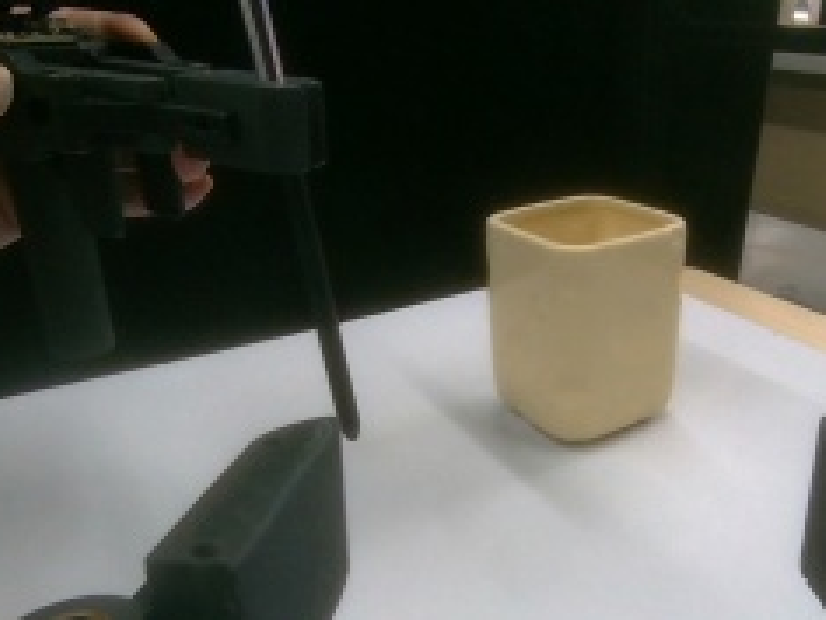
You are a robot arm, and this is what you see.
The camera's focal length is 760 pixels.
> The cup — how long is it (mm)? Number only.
139
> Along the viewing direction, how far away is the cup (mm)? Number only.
351
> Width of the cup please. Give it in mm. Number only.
97
